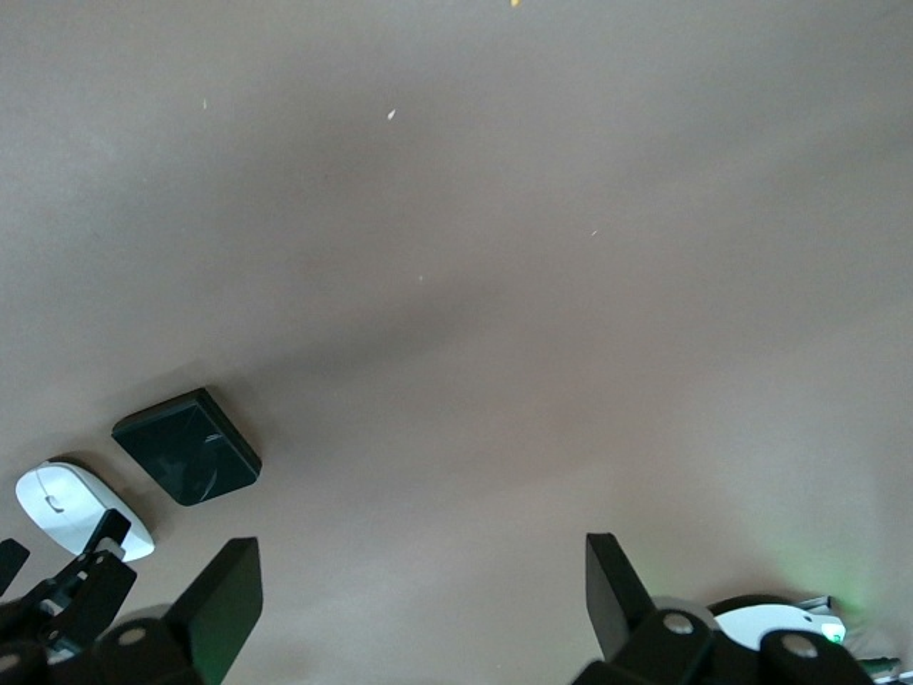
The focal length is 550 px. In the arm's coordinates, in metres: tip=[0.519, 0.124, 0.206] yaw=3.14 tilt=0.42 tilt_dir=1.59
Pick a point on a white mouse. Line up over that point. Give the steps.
White mouse: pixel (62, 495)
Where the gripper would land: (433, 266)
Error right in the image ≈ -0.286 m
Error up in the image ≈ -0.169 m
Image right, in the arm's axes = (cos(yaw), sin(yaw)) = (cos(3.14), sin(3.14)) = (-1.000, 0.002)
Image up, in the arm's axes = (-sin(yaw), cos(yaw)) = (-0.002, -1.000)
Move = error right × image right + error up × image up = -0.286 × (-1.000, 0.002) + (-0.169) × (-0.002, -1.000) = (0.286, 0.168) m
Target = tip + move = (0.519, 0.124) + (0.286, 0.168) = (0.805, 0.292) m
Distance to move = √(0.286² + 0.168²) = 0.332 m
Lined up to begin with (within 0.02 m)? 0.332 ≥ 0.02, so no
